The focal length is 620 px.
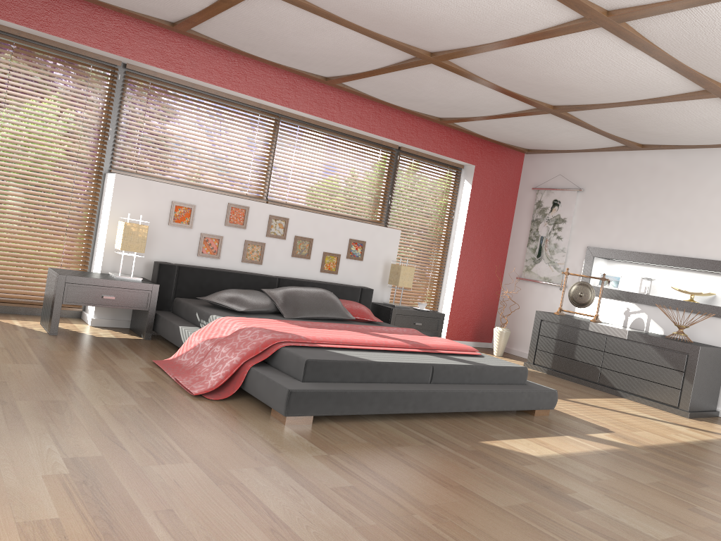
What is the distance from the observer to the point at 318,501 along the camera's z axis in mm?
2283

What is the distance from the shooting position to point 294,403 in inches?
123

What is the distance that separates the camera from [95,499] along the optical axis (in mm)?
2005

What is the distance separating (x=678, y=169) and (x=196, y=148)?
180 inches

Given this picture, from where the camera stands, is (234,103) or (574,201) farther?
(574,201)

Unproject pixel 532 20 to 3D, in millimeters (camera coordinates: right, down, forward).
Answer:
(971, -1407, 3521)

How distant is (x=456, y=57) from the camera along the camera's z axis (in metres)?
4.35

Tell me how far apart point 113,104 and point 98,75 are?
0.80ft

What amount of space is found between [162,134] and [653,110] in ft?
12.9

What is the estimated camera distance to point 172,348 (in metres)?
4.54

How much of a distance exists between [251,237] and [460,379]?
8.02 ft

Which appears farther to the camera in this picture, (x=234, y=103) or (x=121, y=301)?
(x=234, y=103)

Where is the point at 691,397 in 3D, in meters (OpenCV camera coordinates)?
(2.75, 1.06, 5.20)

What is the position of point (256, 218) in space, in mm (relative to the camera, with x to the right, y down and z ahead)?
(-926, -461, 5565)

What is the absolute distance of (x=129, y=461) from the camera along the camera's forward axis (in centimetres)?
236

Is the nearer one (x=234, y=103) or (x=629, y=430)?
(x=629, y=430)

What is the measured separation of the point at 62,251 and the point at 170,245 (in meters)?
0.82

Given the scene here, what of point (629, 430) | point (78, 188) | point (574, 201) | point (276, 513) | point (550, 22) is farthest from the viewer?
point (574, 201)

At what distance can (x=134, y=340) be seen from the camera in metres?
4.58

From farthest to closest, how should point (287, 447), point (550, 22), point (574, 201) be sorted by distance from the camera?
point (574, 201) → point (550, 22) → point (287, 447)

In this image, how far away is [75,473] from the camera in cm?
217

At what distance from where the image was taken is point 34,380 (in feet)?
10.4

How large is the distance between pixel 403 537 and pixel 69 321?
12.2 feet
